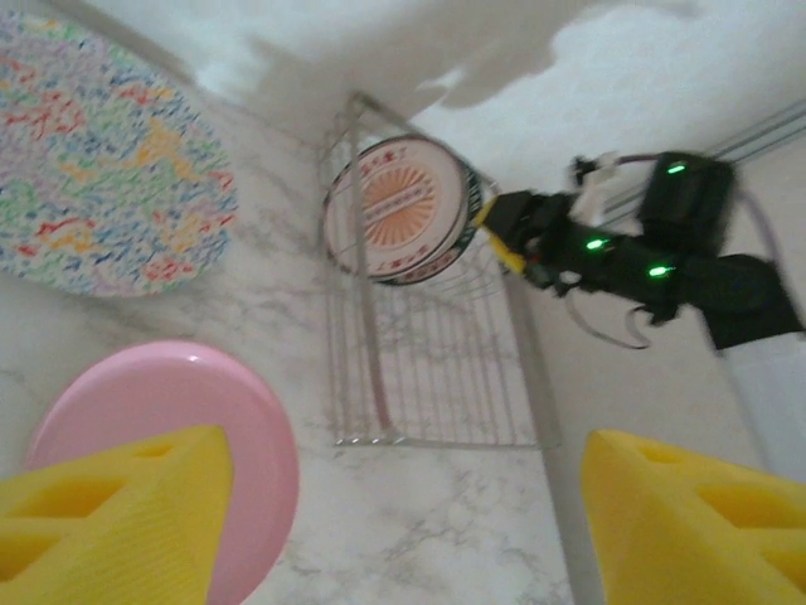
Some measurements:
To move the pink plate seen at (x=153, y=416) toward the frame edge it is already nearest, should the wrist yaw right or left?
Right.
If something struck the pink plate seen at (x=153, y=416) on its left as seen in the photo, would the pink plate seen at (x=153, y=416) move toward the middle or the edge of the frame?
The middle.
